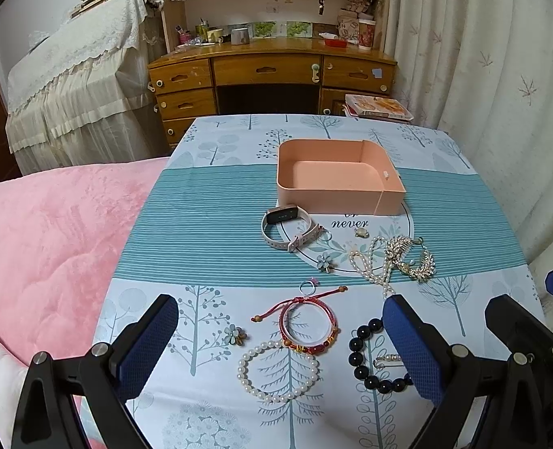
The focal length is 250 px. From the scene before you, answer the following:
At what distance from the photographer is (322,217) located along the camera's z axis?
345mm

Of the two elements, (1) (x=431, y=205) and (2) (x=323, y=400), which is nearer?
(2) (x=323, y=400)

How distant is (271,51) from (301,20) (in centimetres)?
57.1

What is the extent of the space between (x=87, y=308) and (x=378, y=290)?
1.746ft

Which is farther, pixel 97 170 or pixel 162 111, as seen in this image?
pixel 162 111

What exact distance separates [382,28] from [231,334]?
4.805 ft

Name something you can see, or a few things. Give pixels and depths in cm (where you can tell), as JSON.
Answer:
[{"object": "table", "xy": [207, 236], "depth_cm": 32.8}, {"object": "gold hair comb", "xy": [411, 259], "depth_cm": 28.9}, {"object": "wooden desk", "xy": [272, 75], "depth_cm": 98.1}, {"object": "red cord bracelet", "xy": [308, 325]}, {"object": "black bead bracelet", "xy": [377, 356]}, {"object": "empty peach box", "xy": [337, 180], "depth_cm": 39.4}]

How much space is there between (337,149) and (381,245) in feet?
0.61

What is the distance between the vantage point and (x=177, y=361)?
22.1 centimetres

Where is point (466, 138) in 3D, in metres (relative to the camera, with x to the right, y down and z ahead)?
(0.570, -0.260, 0.554)

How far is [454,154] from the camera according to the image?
46.0 centimetres

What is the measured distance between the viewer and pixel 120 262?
302mm

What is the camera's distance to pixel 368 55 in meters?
0.88

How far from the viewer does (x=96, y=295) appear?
403 mm

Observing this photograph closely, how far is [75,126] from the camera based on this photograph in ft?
3.36

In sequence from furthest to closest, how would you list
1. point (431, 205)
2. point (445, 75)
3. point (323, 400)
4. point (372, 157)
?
point (445, 75)
point (372, 157)
point (431, 205)
point (323, 400)

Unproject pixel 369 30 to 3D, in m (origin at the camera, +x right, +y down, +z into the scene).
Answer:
(0.460, -0.970, 0.895)

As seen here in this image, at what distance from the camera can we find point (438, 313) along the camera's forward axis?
0.791 ft
